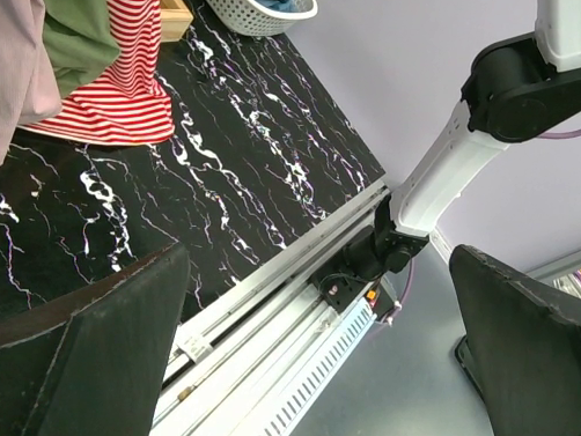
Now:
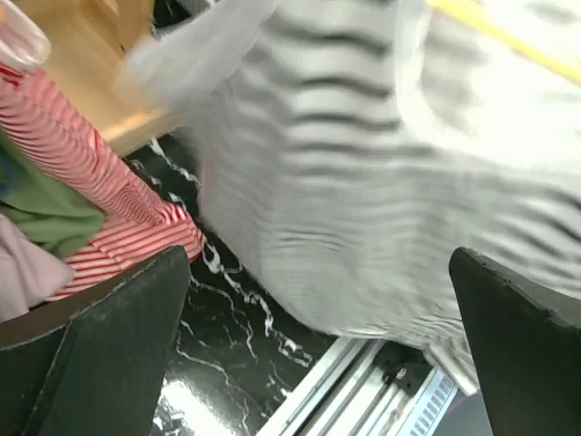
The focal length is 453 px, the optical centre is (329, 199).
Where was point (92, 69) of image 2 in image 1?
out of view
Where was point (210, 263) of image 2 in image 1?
[178, 155]
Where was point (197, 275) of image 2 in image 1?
[165, 160]
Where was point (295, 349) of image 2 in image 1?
[246, 248]
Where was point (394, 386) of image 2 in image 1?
[324, 303]
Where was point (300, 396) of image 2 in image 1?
[247, 286]
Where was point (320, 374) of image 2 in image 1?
[264, 274]
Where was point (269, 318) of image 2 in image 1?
[225, 216]
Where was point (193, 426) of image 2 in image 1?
hidden
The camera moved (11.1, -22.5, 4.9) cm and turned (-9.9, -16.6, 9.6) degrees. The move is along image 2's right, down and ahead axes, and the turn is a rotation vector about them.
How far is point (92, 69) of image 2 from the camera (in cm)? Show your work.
Match in image 1: out of view, so can't triangulate
Estimated depth ≈ 62.0 cm
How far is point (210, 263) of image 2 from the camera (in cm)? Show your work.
Match in image 1: (178, 155)
Lens distortion: small
With the camera's turn undone = (178, 155) rotated by (9.9, 16.6, -9.6) degrees = (301, 93)
Shift in y = 93 - 263 = -170 px
Pixels from centre = 93 - 199 = -106 px
Depth = (focal length · move down - pixels from centre · move ahead) / shift = (453 · (-22.5) - (-106) · 4.9) / (-170) = (-10192.5 - (-519.4)) / (-170) = -9673.1 / (-170) = 56.9 cm
